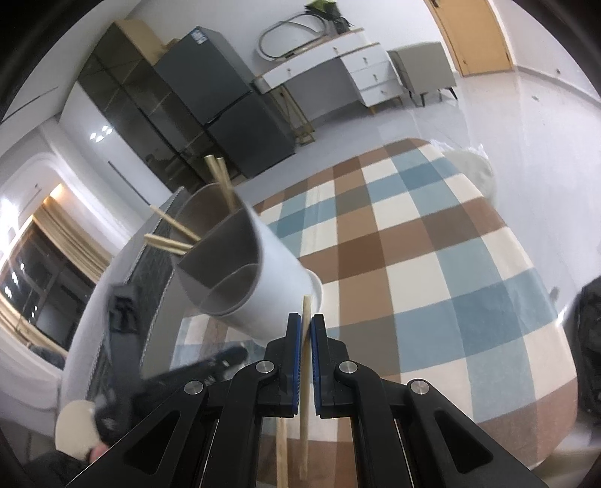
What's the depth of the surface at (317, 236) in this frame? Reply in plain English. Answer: Looking through the camera, the surface at (317, 236) is about 357 millimeters away.
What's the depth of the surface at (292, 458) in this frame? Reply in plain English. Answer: Looking through the camera, the surface at (292, 458) is about 166 millimeters away.
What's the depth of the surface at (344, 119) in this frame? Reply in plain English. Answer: Looking through the camera, the surface at (344, 119) is about 1723 millimeters away.
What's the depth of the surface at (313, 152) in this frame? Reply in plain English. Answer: Looking through the camera, the surface at (313, 152) is about 1546 millimeters away.
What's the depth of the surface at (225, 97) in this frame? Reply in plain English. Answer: Looking through the camera, the surface at (225, 97) is about 1296 millimeters away.
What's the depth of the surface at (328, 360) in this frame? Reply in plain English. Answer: Looking through the camera, the surface at (328, 360) is about 83 millimeters away.
